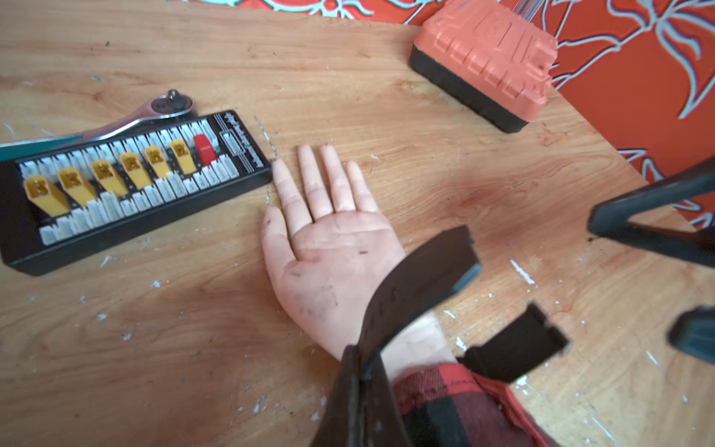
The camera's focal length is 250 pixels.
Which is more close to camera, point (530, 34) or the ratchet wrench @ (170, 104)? The ratchet wrench @ (170, 104)
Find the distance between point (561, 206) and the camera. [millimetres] 313 millimetres
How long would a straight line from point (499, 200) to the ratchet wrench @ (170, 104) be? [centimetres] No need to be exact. 33 centimetres
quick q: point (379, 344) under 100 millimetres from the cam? Yes
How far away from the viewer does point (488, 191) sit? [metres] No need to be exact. 0.29 metres
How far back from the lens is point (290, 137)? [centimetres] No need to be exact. 24 centimetres
